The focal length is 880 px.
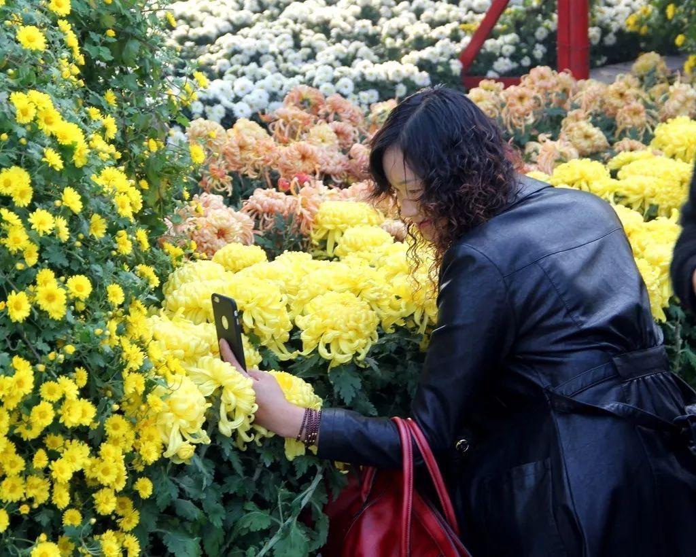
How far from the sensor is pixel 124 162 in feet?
6.63

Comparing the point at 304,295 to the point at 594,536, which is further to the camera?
the point at 304,295

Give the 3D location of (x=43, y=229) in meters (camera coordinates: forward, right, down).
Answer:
(1.40, -0.49, -0.08)

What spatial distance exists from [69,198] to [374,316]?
0.90m

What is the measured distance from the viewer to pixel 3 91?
4.77ft

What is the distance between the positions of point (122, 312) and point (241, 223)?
44.7 inches

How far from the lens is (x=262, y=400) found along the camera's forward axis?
1.83 m

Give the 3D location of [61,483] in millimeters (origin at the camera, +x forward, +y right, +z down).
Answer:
(1472, -481, 345)

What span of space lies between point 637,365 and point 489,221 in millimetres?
458

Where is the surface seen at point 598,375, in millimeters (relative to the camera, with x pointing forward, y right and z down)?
(1888, 540, 210)

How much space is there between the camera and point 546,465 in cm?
184

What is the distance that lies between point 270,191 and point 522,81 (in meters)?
2.18

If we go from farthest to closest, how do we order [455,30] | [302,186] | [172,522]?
[455,30] → [302,186] → [172,522]

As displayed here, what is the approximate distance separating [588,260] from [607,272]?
6 centimetres

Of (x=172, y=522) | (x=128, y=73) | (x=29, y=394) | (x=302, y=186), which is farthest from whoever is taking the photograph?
(x=302, y=186)

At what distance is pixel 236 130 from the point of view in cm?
361

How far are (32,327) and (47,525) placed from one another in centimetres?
36

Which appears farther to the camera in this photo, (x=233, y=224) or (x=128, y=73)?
(x=233, y=224)

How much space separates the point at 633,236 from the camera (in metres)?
2.69

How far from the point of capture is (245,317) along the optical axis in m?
2.00

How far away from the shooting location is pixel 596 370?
6.19ft

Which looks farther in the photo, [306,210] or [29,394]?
[306,210]

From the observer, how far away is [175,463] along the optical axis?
5.70 ft
